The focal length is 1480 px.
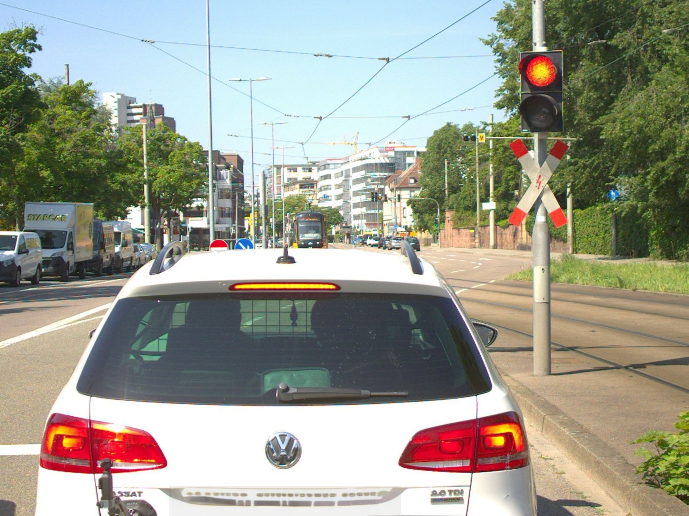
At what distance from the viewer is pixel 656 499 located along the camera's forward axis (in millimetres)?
7783

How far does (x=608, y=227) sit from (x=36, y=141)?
31.1 meters

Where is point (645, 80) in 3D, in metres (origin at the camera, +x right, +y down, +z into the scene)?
(11.47, -6.73, 56.36)

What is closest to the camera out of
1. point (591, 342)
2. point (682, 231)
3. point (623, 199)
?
point (591, 342)

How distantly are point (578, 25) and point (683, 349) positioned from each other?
133 feet

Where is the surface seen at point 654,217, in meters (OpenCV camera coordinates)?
(12.25, -1.59, 58.41)

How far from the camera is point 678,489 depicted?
25.2ft

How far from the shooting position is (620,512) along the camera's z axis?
8.09 m

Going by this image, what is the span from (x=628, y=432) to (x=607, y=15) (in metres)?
47.3

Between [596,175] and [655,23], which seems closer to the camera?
[655,23]

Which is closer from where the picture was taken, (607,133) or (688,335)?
(688,335)

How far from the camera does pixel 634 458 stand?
29.5 feet

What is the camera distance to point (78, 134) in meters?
66.1

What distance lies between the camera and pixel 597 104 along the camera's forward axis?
59.2 meters

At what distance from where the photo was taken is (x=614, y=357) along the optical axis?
16181mm

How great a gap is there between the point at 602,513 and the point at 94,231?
176 ft

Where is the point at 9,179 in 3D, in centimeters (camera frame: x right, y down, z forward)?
(-1431, -333, 6292)

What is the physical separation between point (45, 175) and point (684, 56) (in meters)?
27.7

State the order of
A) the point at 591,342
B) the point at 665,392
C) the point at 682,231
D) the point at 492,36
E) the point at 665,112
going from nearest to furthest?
the point at 665,392 < the point at 591,342 < the point at 665,112 < the point at 682,231 < the point at 492,36

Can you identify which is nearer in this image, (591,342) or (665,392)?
(665,392)

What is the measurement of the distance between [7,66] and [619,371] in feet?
144

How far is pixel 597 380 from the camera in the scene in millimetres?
13487

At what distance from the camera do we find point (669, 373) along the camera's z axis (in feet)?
46.5
